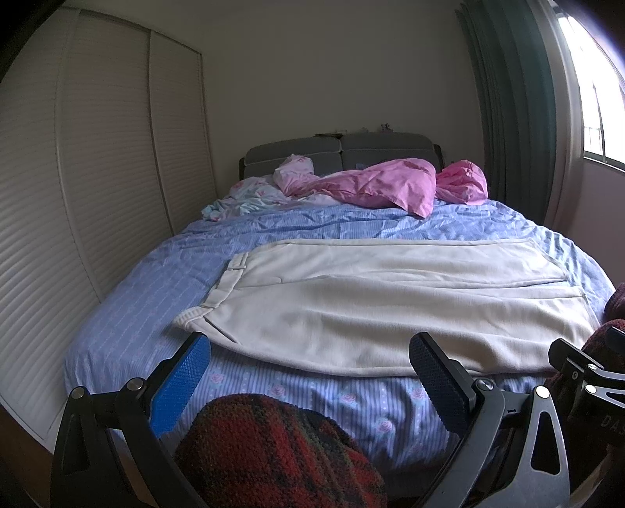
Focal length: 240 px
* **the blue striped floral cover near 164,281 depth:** 61.7 cm.
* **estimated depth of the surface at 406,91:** 173.3 cm.
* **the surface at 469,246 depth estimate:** 56.3 cm.
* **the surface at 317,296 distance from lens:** 45.1 cm.
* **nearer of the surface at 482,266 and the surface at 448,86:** The surface at 482,266.
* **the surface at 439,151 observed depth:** 183.9 cm.
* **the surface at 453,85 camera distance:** 156.6 cm.
